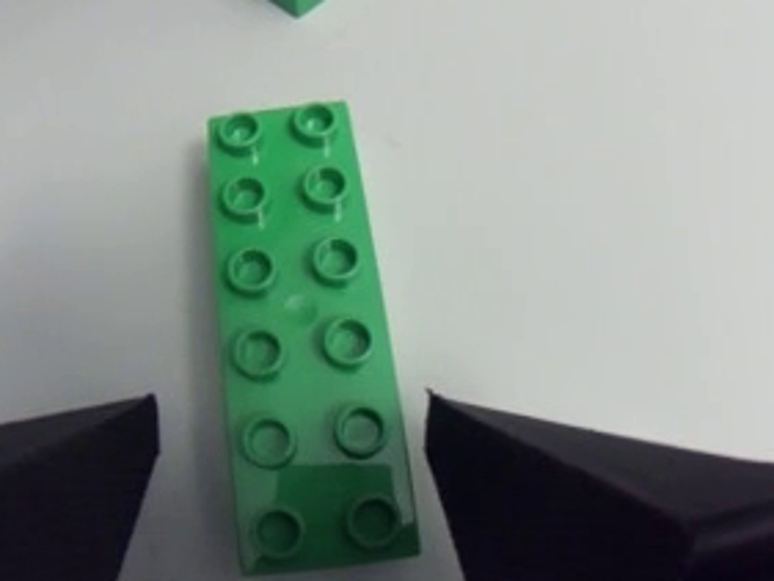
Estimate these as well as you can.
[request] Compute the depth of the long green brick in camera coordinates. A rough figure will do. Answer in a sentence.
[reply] Its depth is about 12 cm.
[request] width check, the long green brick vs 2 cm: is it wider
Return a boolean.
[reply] True
